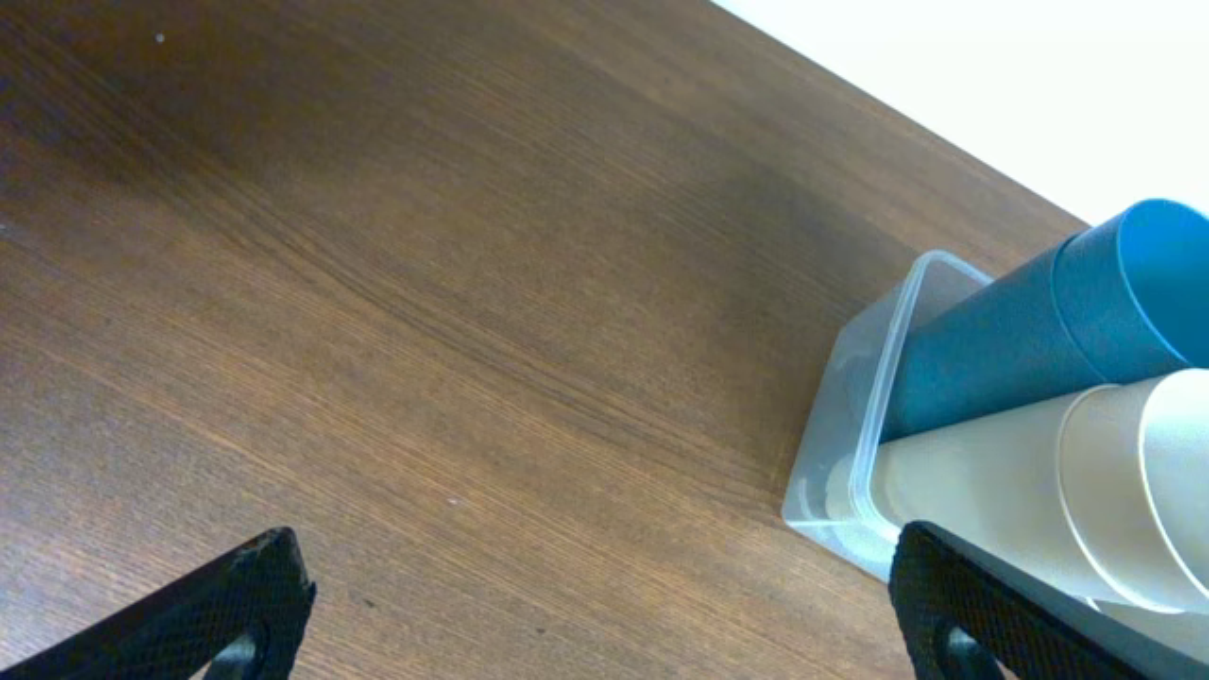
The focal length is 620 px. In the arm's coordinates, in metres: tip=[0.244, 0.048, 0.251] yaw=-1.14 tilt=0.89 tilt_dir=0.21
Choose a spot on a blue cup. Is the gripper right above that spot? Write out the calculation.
Blue cup: at (1089, 320)
Where the gripper would land: (472, 588)
Error right in the image ≈ 0.242 m
Error up in the image ≈ 0.109 m
Image right, in the arm's axes = (cos(yaw), sin(yaw)) = (cos(-1.14), sin(-1.14)) = (0.418, -0.909)
Image up, in the arm's axes = (-sin(yaw), cos(yaw)) = (0.909, 0.418)
Move = error right * image right + error up * image up = 0.242 * (0.418, -0.909) + 0.109 * (0.909, 0.418) = (0.200, -0.174) m
Target = tip + move = (0.244, 0.048) + (0.200, -0.174) = (0.444, -0.126) m
Distance to move = sqrt(0.200^2 + (-0.174)^2) = 0.265 m
Lined up (within 0.02 m)? 0.265 >= 0.02, so no
